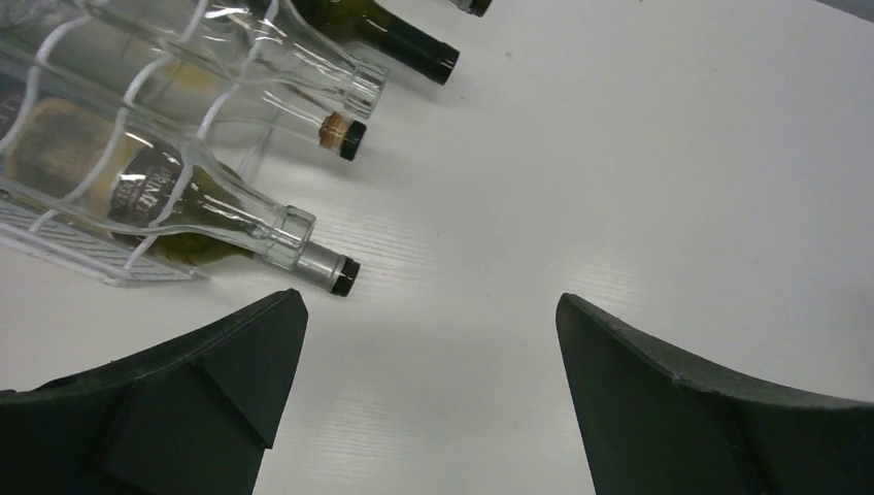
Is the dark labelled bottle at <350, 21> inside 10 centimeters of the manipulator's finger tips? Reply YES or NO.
NO

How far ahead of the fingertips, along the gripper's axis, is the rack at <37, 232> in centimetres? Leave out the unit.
5.4

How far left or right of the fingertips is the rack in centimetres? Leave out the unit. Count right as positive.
-18.6

